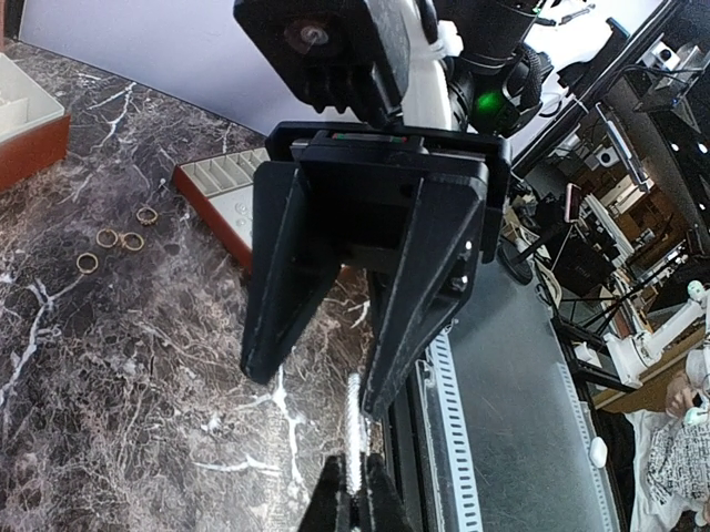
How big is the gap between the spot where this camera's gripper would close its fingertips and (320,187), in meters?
0.104

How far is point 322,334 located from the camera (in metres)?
0.396

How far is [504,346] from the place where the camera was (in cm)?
57.9

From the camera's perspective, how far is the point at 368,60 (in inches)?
3.69

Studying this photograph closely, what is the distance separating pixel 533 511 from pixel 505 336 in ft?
0.972

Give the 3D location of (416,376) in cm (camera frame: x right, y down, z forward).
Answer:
(8.3, 12.7, 42.9)

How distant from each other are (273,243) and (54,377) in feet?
0.750

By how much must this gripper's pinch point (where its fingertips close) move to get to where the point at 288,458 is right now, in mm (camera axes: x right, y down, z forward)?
(-50, 106, 197)

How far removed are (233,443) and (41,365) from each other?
0.164 m

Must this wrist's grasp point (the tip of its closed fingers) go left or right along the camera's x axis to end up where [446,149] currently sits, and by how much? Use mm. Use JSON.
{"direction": "right", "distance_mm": 36}

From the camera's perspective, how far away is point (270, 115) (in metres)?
0.623

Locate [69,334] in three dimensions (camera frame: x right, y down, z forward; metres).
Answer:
(-0.220, 0.053, 0.245)

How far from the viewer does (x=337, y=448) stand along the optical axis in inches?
12.58

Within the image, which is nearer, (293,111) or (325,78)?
(325,78)

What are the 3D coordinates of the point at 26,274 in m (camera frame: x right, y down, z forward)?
(-0.272, 0.006, 0.244)

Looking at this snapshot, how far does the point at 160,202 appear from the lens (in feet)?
1.245

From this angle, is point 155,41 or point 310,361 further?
point 155,41

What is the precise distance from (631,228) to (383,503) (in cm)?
522.2

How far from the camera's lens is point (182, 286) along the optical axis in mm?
335

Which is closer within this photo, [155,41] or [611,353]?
[155,41]

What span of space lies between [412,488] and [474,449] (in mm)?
115

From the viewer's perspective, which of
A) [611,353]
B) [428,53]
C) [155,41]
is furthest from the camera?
[611,353]

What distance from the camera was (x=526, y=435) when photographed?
1.542ft

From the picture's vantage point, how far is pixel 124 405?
241 mm

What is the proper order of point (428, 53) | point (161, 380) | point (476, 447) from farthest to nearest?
1. point (476, 447)
2. point (161, 380)
3. point (428, 53)

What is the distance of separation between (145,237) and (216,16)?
1.281 ft

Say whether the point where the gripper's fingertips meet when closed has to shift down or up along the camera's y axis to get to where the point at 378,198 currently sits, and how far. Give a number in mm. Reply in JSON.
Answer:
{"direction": "up", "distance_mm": 80}
